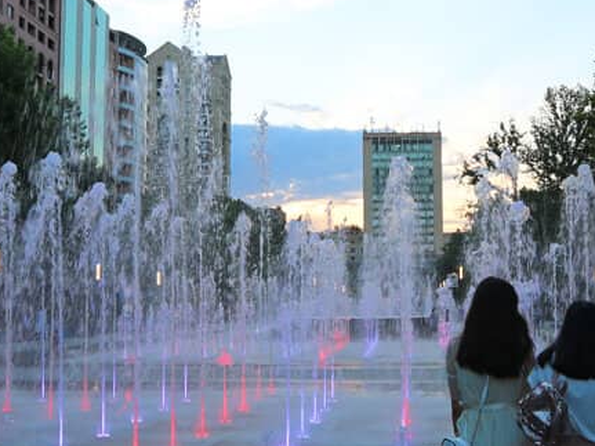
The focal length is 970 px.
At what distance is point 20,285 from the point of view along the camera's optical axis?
154ft

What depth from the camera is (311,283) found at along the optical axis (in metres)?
51.2

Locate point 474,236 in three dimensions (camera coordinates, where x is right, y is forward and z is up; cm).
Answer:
(1034, 5595, -83)

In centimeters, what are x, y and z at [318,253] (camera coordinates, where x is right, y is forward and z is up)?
(114, 5003, -159)

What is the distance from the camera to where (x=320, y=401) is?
52.2ft

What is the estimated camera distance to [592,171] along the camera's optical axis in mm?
41845

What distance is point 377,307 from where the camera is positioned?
199ft

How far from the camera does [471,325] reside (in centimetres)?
407

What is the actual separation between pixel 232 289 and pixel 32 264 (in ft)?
51.9

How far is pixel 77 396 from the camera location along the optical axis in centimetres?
1785

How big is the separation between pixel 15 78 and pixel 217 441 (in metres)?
26.8

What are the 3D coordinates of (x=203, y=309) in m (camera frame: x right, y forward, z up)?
(-4.79, 50.87, -4.55)

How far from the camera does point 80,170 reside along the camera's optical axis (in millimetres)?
54262

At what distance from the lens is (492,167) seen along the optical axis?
161 feet

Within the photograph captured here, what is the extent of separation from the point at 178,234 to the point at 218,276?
706 centimetres
